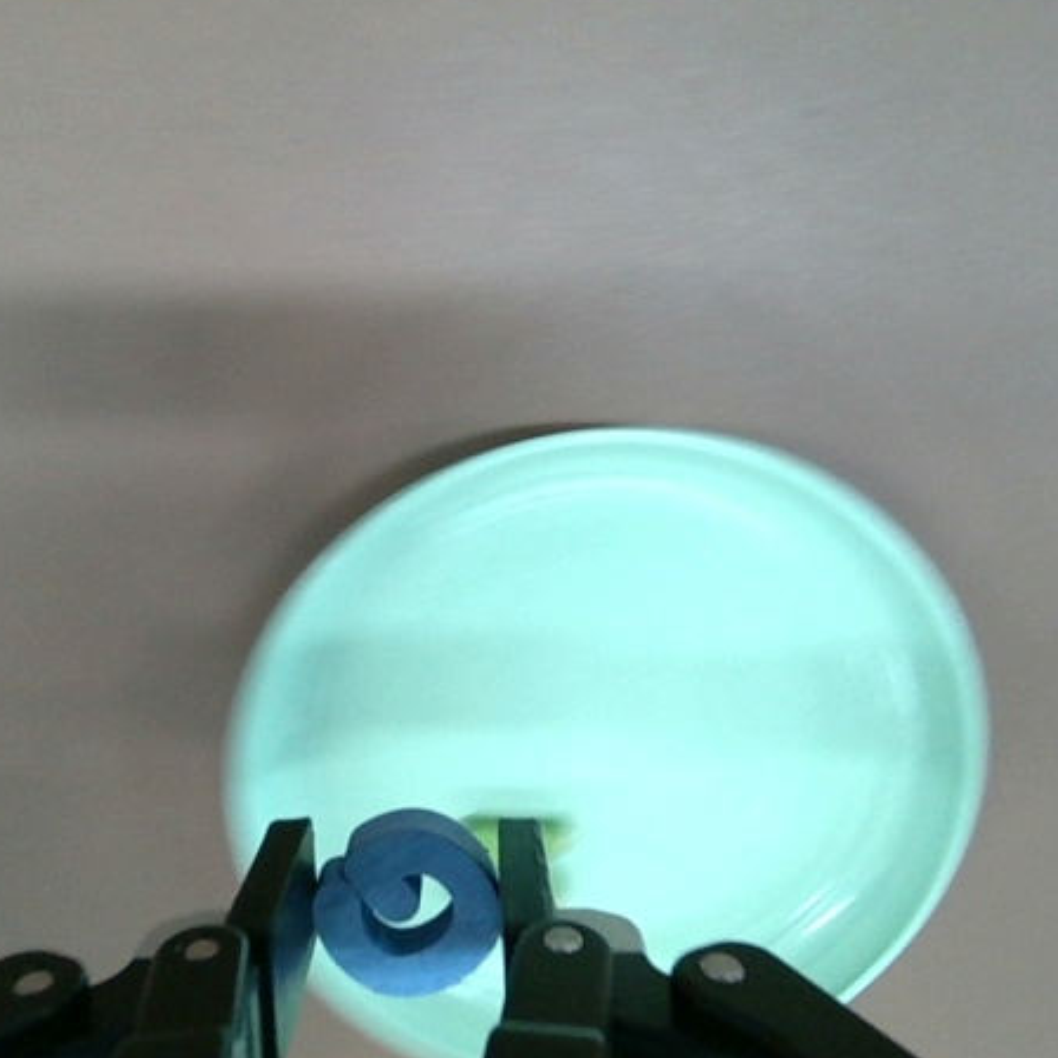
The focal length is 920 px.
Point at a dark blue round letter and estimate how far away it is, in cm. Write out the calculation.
Location: (405, 908)
Opposite edges: (343, 971), (475, 839)
Size in the image = sqrt((475 - 343)^2 + (971 - 839)^2) = 187 px
Real size: about 3.1 cm
Depth = focal length * real size / size in the image = 920 * 3.1 / 187 = 15.3 cm
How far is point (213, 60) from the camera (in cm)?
21.3
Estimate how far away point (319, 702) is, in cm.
25.2
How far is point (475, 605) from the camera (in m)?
0.25
